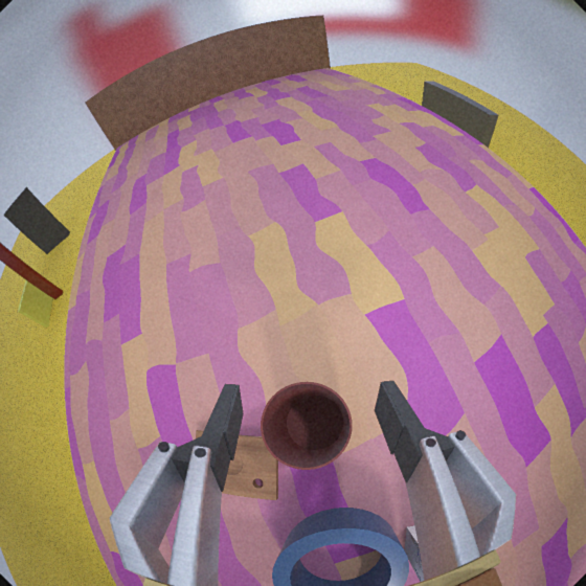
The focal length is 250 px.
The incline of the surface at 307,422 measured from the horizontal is 0°.
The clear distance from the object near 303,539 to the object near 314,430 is 2.3 inches.
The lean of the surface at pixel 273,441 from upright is 0°.
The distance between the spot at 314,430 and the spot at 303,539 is 3.8 inches.
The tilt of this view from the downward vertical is 29°.
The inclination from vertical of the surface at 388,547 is 90°.
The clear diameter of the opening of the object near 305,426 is 2.1 inches.
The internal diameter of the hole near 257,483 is 0.4 inches.
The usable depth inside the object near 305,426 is 2.8 inches.
